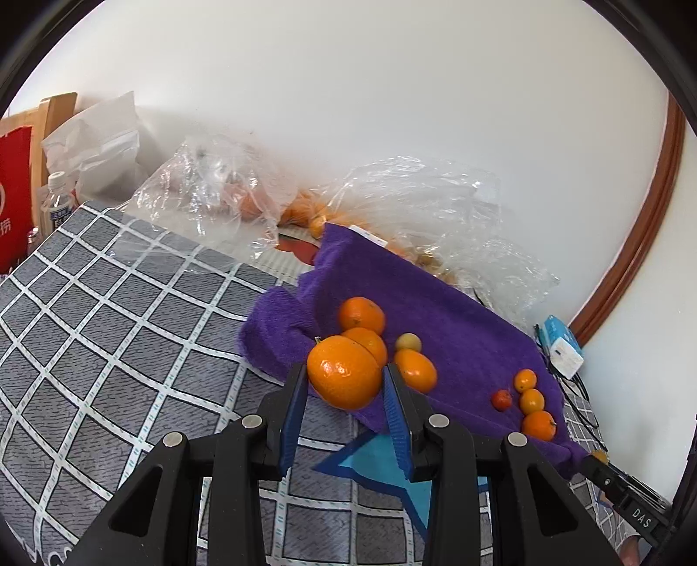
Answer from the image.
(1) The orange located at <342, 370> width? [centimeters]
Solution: 3.4 cm
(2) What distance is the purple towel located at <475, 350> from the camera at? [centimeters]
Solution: 30.5 cm
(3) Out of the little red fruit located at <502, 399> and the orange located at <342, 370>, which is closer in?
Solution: the orange
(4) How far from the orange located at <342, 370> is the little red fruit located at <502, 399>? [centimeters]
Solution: 21.6 cm
